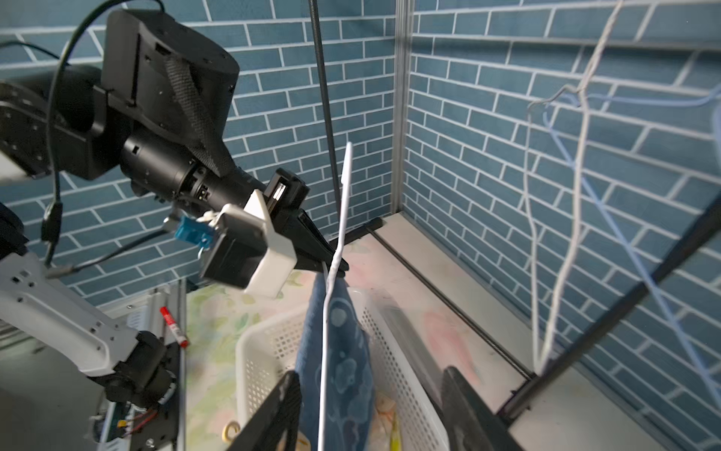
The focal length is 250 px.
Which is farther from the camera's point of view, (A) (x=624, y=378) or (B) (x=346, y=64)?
(B) (x=346, y=64)

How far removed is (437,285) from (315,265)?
0.525 meters

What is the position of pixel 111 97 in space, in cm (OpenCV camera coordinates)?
(-17.0, -8.5, 17.0)

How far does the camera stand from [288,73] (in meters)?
0.605

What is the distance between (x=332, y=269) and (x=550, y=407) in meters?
0.522

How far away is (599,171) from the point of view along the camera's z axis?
0.421 metres

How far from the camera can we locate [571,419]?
45.7 cm

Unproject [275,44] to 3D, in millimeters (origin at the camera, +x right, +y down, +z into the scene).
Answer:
(-198, -394, 564)

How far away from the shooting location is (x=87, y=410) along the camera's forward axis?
1.592 ft

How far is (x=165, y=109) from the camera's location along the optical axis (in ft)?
0.557

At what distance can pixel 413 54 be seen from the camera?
692mm

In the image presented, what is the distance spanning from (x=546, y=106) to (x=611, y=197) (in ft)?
0.590

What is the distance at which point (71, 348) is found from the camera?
351mm

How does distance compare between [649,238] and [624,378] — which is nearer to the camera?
[649,238]

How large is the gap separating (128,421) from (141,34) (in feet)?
1.996

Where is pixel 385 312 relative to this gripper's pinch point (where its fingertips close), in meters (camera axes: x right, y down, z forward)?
(0.052, 0.132, 0.535)

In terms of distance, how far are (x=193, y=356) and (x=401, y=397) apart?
1.507 feet

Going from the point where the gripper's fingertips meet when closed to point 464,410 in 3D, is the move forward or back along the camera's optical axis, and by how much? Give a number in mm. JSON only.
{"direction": "back", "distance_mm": 23}

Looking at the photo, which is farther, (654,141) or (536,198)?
(536,198)

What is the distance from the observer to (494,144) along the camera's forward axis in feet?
1.864

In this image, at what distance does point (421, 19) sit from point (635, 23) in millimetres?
437

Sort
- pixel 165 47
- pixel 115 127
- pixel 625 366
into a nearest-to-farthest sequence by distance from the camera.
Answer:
pixel 165 47 → pixel 115 127 → pixel 625 366

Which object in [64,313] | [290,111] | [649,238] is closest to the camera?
[64,313]

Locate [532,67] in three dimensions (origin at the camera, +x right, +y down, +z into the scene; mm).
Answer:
(304, -281, 456)

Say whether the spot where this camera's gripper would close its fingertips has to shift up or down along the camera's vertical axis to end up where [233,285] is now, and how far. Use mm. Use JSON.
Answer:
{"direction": "up", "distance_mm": 25}

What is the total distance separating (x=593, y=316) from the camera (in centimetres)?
49.5

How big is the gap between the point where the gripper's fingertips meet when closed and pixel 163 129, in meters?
0.200
